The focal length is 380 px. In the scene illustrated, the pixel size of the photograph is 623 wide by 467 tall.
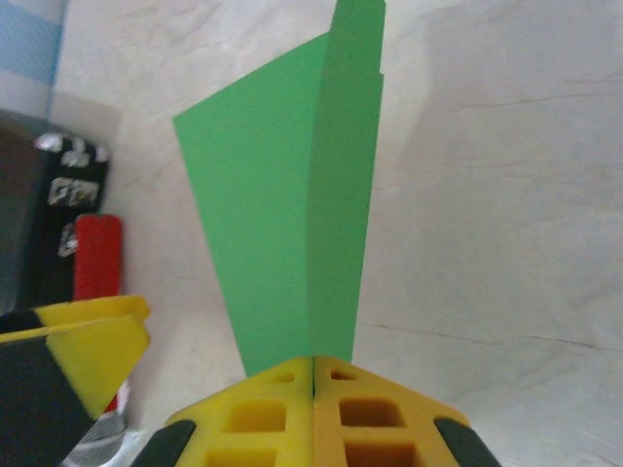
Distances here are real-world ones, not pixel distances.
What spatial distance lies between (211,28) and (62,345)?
0.290 meters

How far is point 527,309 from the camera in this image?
7.03 inches

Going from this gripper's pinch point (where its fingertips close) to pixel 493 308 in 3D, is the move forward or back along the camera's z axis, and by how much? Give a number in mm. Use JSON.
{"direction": "forward", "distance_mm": 94}

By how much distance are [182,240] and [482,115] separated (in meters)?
0.248

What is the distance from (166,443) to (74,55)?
565 mm

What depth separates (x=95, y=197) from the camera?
0.403m

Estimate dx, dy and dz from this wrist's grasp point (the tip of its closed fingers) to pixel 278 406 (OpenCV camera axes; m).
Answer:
(-0.007, -0.003, -0.022)

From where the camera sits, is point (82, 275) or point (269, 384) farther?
point (82, 275)

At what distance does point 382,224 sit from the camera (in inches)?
8.83

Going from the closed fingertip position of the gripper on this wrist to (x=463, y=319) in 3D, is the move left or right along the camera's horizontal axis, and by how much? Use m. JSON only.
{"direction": "right", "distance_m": 0.079}

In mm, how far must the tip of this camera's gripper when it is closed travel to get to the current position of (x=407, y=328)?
131

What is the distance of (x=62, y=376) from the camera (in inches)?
5.10

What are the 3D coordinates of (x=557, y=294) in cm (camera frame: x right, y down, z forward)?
(11.4, 2.7, 17.2)

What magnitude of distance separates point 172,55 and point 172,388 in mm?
301

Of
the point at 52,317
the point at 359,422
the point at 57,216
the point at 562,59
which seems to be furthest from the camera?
the point at 57,216

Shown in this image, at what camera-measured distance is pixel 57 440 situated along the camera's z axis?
0.417 feet

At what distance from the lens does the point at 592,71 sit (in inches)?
6.67

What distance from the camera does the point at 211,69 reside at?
32.2 cm

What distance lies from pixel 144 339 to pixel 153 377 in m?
0.211

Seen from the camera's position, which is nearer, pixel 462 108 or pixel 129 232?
pixel 462 108

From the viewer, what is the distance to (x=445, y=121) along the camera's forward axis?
0.676 feet

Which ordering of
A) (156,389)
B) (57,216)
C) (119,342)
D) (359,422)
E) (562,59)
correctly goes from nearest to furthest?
(359,422), (119,342), (562,59), (156,389), (57,216)

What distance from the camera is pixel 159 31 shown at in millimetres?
372

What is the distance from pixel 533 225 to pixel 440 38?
114 mm

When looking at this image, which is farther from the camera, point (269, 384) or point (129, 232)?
point (129, 232)

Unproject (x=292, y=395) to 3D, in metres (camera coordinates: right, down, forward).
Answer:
(-0.003, 0.030, 0.072)

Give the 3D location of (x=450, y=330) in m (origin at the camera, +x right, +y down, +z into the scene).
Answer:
(0.074, 0.050, 0.198)
